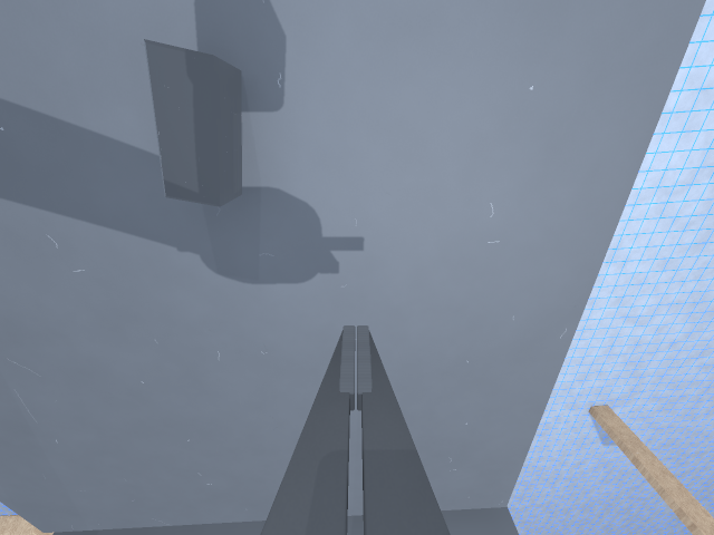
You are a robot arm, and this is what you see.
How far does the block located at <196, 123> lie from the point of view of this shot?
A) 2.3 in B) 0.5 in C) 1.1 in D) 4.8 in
D) 4.8 in
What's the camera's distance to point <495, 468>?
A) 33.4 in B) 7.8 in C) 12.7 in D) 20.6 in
C) 12.7 in
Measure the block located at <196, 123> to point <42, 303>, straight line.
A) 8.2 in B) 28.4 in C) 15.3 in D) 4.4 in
A) 8.2 in
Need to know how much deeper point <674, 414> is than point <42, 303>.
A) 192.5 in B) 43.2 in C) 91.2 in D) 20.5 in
B) 43.2 in
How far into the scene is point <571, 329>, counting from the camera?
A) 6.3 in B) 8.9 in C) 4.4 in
B) 8.9 in
